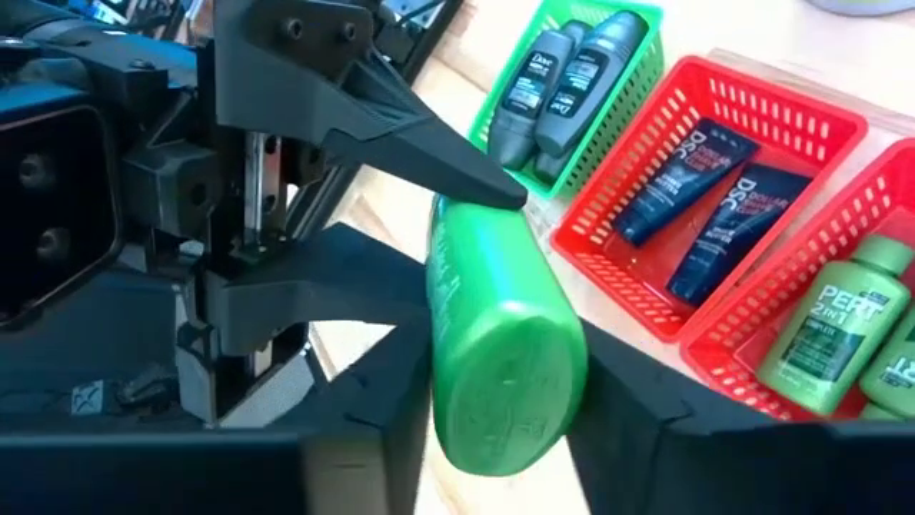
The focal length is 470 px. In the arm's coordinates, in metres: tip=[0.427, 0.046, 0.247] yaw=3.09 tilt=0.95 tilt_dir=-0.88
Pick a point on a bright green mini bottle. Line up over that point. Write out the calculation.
Bright green mini bottle: pixel (888, 379)
Going straight down, the gripper lands at: (750, 369)
Error right in the picture ≈ 0.061 m
Error up in the picture ≈ -0.007 m
Picture right, in the arm's axes = (cos(yaw), sin(yaw)) = (cos(3.09), sin(3.09)) = (-0.999, 0.052)
Picture up, in the arm's axes = (-sin(yaw), cos(yaw)) = (-0.052, -0.999)
Move = error right · picture right + error up · picture up = 0.061 · (-0.999, 0.052) + (-0.007) · (-0.052, -0.999) = (-0.061, 0.010) m
Goal = tip + move = (0.427, 0.046) + (-0.061, 0.010) = (0.366, 0.056) m
Length of the move = √((-0.061)² + 0.010²) = 0.062 m
Already lined up (within 0.02 m)? 0.062 ≥ 0.02, so no
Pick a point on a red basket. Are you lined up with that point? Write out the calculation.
Red basket: pixel (805, 130)
Going straight down, the gripper lands at: (750, 369)
Error right in the picture ≈ 0.052 m
Error up in the picture ≈ 0.132 m
Picture right, in the arm's axes = (cos(yaw), sin(yaw)) = (cos(3.09), sin(3.09)) = (-0.999, 0.052)
Picture up, in the arm's axes = (-sin(yaw), cos(yaw)) = (-0.052, -0.999)
Move = error right · picture right + error up · picture up = 0.052 · (-0.999, 0.052) + 0.132 · (-0.052, -0.999) = (-0.059, -0.129) m
Goal = tip + move = (0.427, 0.046) + (-0.059, -0.129) = (0.368, -0.083) m
Length of the move = √((-0.059)² + (-0.129)²) = 0.142 m
Lined up (within 0.02 m)? 0.142 ≥ 0.02, so no
